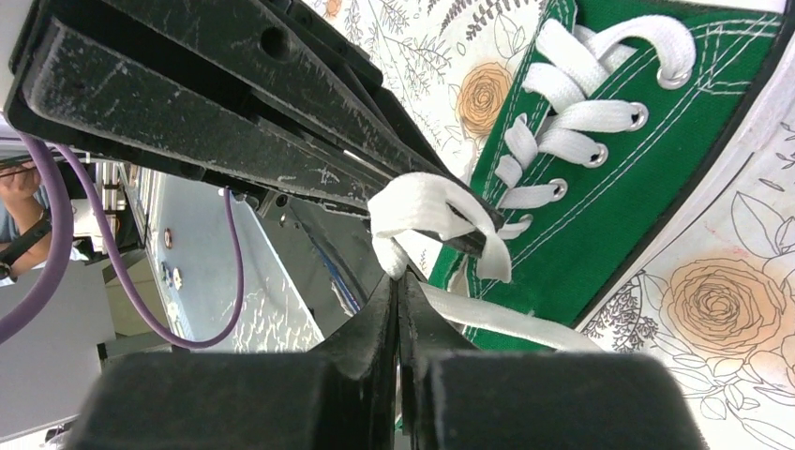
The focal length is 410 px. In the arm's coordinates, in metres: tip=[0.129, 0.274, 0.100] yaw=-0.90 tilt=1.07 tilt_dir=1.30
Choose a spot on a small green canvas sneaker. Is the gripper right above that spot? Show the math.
Small green canvas sneaker: at (650, 96)
Going straight down, the gripper lands at: (532, 252)
Gap right in the image ≈ 0.065 m
Gap up in the image ≈ 0.064 m
Image right, in the arm's axes = (cos(yaw), sin(yaw)) = (cos(-0.90), sin(-0.90)) = (0.622, -0.783)
Image up, in the arm's axes = (-sin(yaw), cos(yaw)) = (0.783, 0.622)
Move = gap right × image right + gap up × image up = 0.065 × (0.622, -0.783) + 0.064 × (0.783, 0.622) = (0.091, -0.011) m
New position = tip + move = (0.129, 0.274) + (0.091, -0.011) = (0.220, 0.263) m
Length of the move = √(0.091² + (-0.011)²) = 0.092 m
Lined up (within 0.02 m)? 0.092 ≥ 0.02, so no
